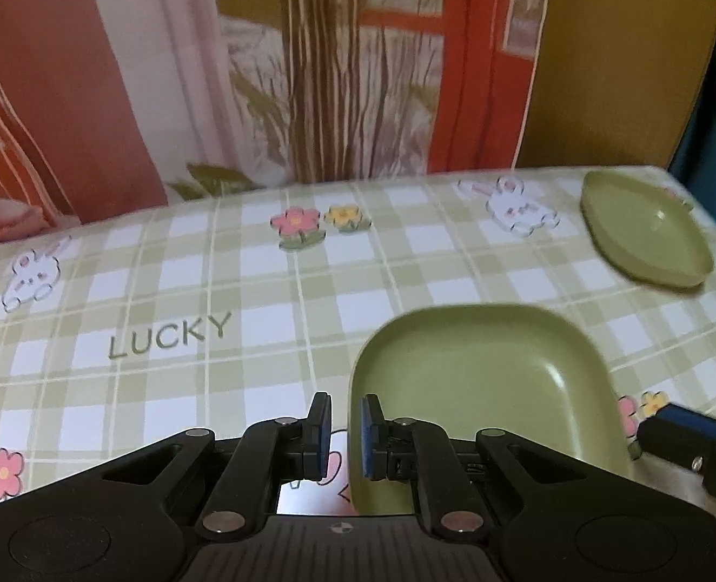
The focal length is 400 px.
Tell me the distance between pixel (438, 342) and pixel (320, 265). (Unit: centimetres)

10.9 cm

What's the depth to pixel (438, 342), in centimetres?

20.5 cm

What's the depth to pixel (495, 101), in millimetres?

349 mm

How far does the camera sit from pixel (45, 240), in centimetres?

30.5 cm

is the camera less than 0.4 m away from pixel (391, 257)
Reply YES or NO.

YES

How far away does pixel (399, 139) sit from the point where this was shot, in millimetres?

372 mm

